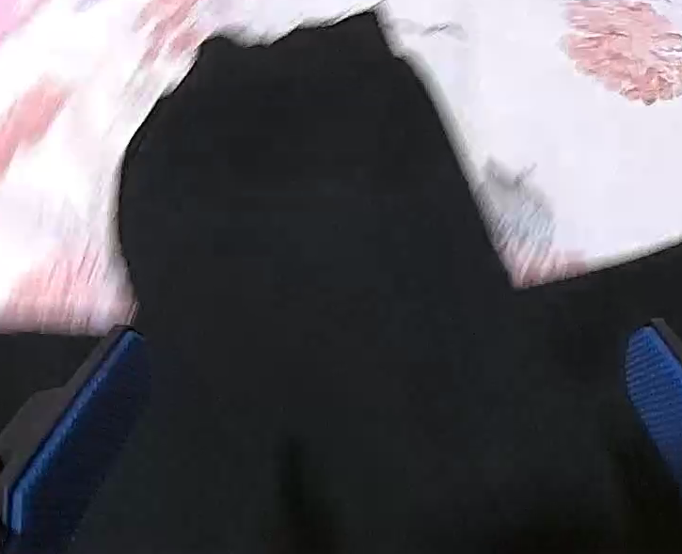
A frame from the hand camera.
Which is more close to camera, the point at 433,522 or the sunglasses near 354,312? not visible
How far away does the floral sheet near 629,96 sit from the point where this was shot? roughly 0.289 metres
